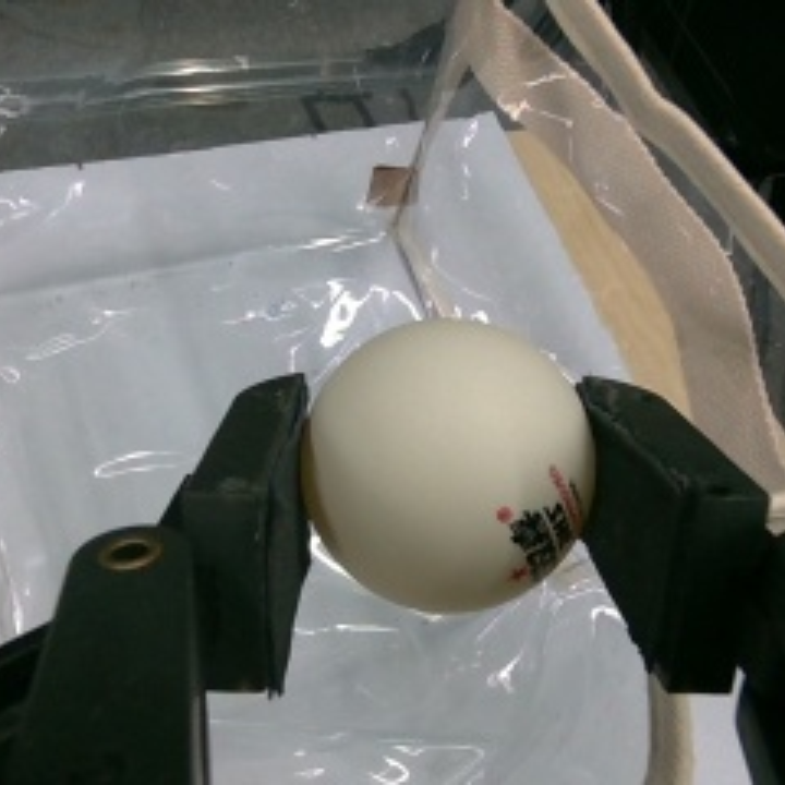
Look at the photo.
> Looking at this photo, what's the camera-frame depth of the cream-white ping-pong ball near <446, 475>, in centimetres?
7.9
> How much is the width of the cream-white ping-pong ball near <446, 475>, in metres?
0.035
